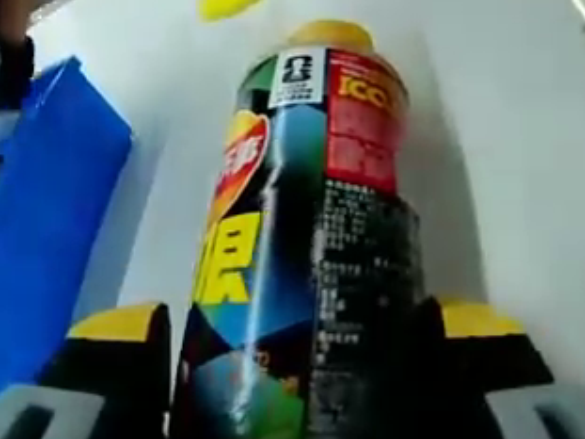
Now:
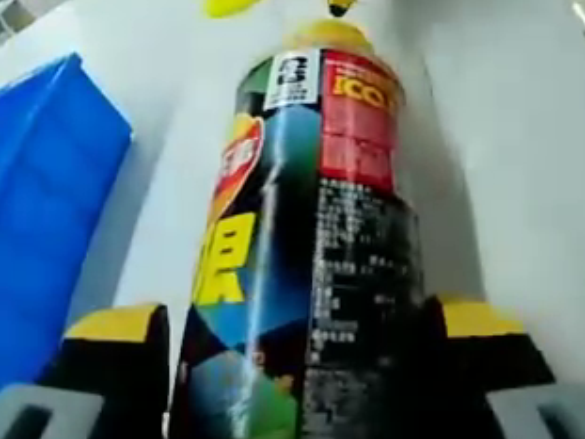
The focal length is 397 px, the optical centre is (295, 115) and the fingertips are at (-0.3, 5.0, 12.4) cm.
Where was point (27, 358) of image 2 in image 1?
[32, 360]
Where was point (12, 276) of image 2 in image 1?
[16, 278]
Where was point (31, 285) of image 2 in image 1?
[35, 287]
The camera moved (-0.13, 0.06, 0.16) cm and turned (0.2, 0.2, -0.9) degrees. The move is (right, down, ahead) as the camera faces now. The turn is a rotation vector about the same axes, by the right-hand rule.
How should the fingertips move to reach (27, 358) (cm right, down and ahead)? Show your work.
Match in image 1: (32, 360)
Lens distortion: too large to triangulate
Estimated depth ~ 13.9 cm
Right of the camera ~ -13.7 cm
Down from the camera ~ 12.4 cm
From the fingertips = (right, down, depth) - fingertips = (-13.7, 12.4, 13.9) - (-0.3, 5.0, 12.4) = (-13.4, 7.4, 1.5) cm
Is that point where the fingertips would close? no
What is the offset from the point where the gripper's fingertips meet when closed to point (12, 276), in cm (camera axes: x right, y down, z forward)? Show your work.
Match in image 1: (16, 278)
Lens distortion: too large to triangulate
Estimated depth ~ 14.9 cm
Right of the camera ~ -14.2 cm
Down from the camera ~ 8.0 cm
From the fingertips = (right, down, depth) - fingertips = (-14.2, 8.0, 14.9) - (-0.3, 5.0, 12.4) = (-13.9, 3.0, 2.5) cm
Is that point where the fingertips would close? no
